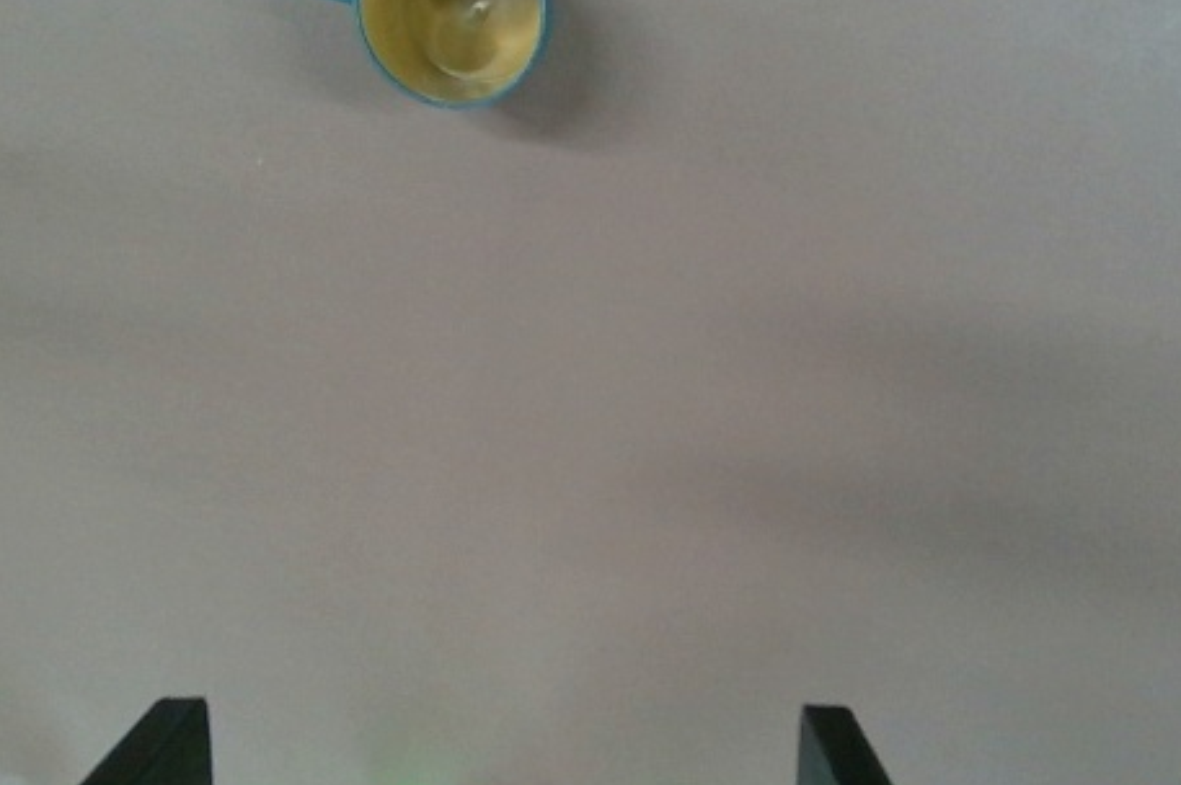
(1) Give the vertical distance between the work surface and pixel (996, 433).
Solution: It's 0.0 in up.
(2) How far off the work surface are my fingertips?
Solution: I'd estimate 16.2 in.
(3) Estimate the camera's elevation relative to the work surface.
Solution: It's 21.5 in up.
